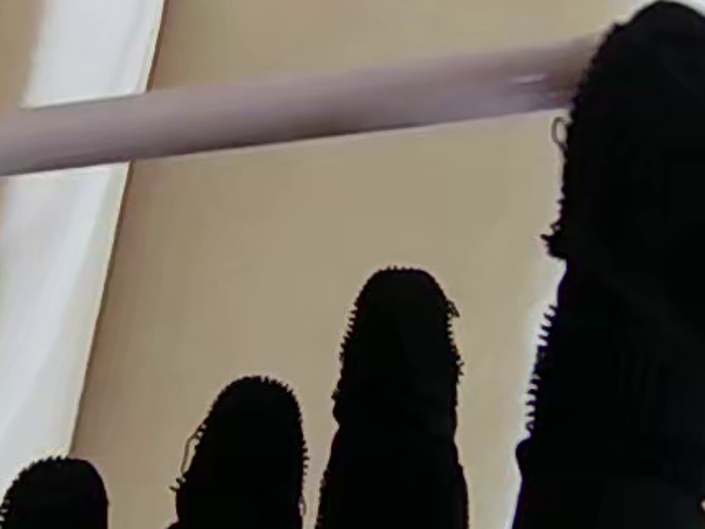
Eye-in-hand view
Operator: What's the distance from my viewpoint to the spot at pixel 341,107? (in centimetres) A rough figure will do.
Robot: 11
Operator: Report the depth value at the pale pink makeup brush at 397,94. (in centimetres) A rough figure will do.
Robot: 11
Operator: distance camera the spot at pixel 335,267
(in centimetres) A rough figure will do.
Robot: 40
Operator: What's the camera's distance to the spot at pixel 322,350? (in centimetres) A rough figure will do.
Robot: 41
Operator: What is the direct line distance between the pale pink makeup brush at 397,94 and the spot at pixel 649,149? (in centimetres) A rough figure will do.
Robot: 4
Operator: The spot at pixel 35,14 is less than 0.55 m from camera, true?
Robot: yes
